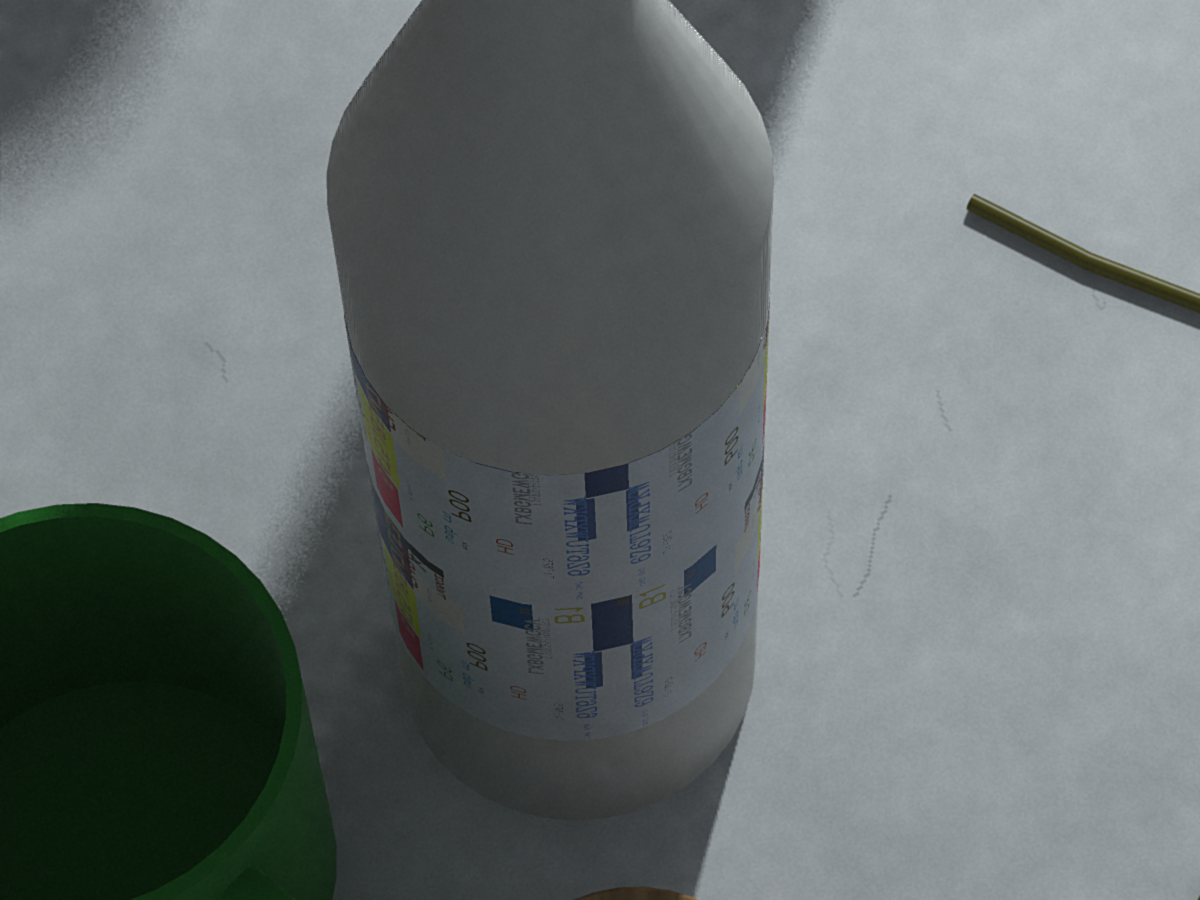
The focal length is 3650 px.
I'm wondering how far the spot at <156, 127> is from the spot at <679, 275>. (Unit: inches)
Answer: 11.1
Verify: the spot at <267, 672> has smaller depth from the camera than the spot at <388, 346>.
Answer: no
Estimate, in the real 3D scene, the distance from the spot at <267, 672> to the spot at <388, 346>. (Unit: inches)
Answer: 5.4
